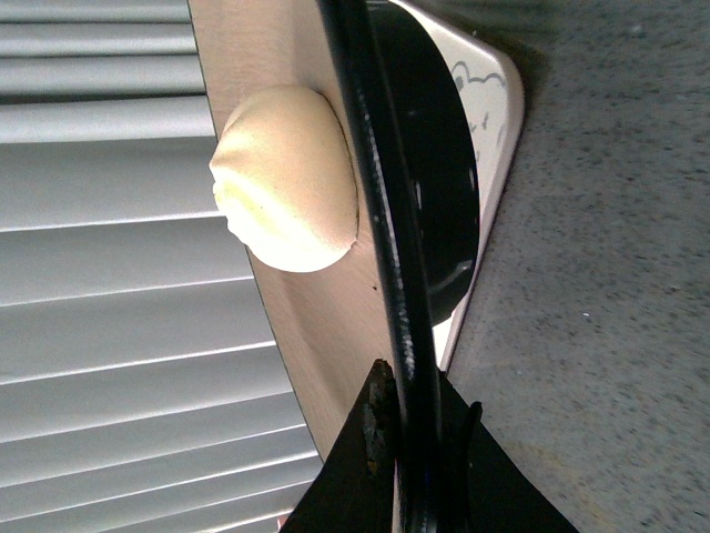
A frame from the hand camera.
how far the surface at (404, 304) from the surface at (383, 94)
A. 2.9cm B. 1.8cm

A

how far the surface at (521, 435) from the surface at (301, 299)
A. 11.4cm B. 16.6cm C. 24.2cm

B

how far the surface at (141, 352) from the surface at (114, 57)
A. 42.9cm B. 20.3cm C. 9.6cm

A

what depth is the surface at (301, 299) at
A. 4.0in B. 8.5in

B

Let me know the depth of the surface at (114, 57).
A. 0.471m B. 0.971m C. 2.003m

A

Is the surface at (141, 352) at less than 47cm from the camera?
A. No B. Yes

A

